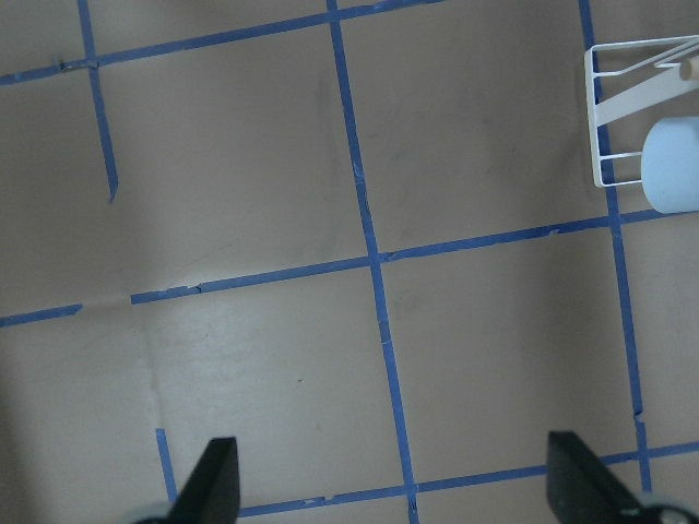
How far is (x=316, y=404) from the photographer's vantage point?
20.49 inches

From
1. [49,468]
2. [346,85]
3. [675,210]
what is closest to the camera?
[675,210]

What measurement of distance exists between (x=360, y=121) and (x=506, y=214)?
0.170m

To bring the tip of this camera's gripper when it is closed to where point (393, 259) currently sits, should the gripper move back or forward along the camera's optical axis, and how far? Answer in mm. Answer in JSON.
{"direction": "forward", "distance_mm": 347}

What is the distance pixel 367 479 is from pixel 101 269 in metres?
0.348

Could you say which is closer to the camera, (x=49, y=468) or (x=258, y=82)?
(x=258, y=82)

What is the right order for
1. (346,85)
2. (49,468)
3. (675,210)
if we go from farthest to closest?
(49,468)
(346,85)
(675,210)

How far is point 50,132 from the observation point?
20.02 inches

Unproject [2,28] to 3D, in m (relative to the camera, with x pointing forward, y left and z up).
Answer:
(0.503, 0.349, 0.233)

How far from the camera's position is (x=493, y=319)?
50.9 cm

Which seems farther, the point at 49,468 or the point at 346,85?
the point at 49,468

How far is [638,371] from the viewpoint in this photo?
0.508 meters

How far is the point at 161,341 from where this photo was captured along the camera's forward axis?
0.521 m

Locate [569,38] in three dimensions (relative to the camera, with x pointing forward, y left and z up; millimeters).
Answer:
(487, -209, 215)

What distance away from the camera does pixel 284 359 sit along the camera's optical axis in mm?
518

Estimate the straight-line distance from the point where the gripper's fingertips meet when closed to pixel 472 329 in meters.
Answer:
0.367

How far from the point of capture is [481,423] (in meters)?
0.517

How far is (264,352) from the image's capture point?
51.8cm

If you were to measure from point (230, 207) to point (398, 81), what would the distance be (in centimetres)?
20.6

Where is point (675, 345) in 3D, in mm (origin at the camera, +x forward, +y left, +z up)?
(505, -323, -83)

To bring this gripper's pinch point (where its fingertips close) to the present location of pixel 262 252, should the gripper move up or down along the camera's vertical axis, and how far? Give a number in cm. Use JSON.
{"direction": "up", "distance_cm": 6.7}

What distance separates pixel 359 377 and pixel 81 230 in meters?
0.319

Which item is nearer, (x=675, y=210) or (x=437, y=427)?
(x=675, y=210)

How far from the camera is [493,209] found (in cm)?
50.1

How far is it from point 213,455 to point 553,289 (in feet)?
1.448

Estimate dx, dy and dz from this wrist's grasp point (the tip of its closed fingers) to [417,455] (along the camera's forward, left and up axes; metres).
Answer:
(0.361, -0.056, -0.141)

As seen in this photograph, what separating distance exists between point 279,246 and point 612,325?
34.2cm
